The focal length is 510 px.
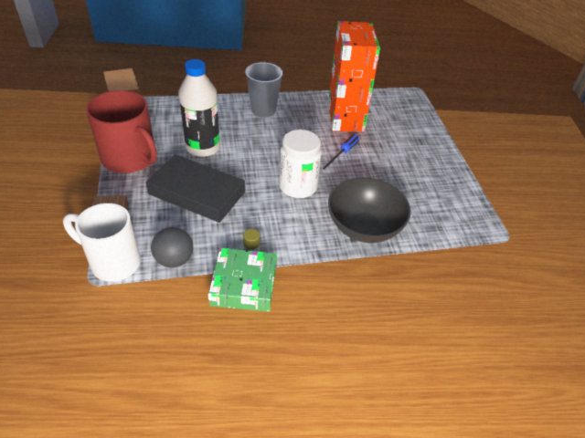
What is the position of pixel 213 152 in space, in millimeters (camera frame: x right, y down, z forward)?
(-137, -116, 910)

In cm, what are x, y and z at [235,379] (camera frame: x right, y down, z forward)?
(-6.8, 19.4, 62.7)

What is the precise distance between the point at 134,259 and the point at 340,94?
0.456 m

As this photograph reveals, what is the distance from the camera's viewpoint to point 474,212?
2.770 feet

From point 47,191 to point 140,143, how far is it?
0.525 ft

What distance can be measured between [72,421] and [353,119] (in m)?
0.659

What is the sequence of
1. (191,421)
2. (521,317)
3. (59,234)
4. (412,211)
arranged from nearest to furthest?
1. (191,421)
2. (521,317)
3. (59,234)
4. (412,211)

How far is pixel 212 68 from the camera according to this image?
240.5cm

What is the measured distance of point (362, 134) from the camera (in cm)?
97.4

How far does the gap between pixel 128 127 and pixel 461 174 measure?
0.567 metres

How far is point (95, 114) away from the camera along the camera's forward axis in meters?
0.849

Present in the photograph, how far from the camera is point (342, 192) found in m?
0.814

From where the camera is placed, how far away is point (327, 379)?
631 millimetres

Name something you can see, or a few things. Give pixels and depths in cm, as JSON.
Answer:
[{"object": "bottle", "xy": [199, 110], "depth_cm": 83.7}, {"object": "ball", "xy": [172, 247], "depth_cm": 69.8}, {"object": "box", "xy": [243, 279], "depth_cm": 69.3}]

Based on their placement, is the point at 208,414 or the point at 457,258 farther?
the point at 457,258

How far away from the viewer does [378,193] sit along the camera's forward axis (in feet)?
2.707

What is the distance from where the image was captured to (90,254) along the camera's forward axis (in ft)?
2.234
